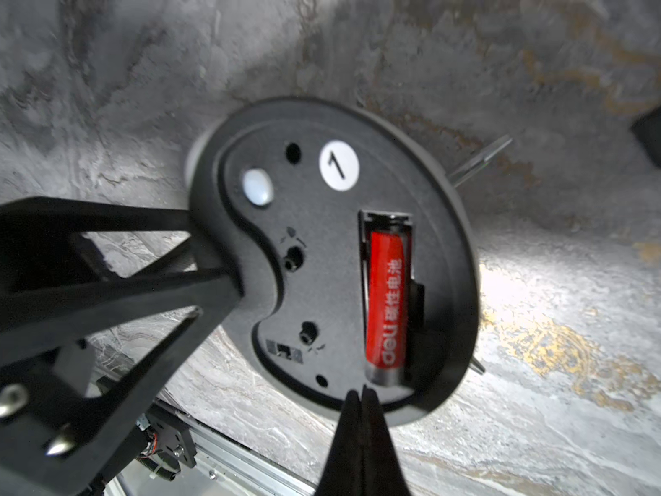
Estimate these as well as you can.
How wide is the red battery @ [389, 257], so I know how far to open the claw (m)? Approximately 0.013 m.
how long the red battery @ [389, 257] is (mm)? close to 49 mm
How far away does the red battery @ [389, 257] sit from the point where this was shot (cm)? I'd say 8.5 cm.
